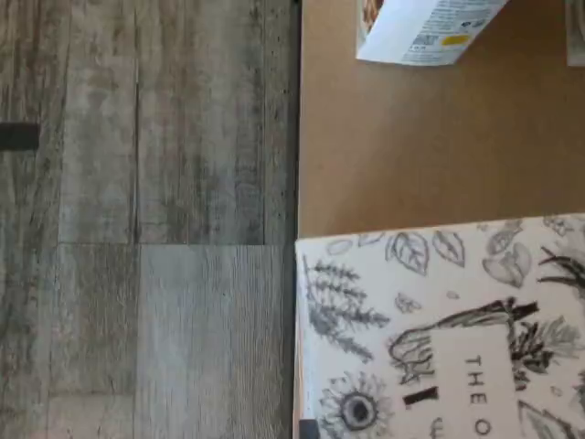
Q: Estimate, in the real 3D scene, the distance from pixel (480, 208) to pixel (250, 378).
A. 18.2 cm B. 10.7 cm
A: A.
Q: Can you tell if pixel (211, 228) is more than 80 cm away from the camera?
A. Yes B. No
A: B.
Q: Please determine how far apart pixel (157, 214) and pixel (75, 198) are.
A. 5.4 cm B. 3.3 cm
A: A.
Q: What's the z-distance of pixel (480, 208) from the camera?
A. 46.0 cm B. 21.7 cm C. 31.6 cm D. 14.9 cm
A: C.
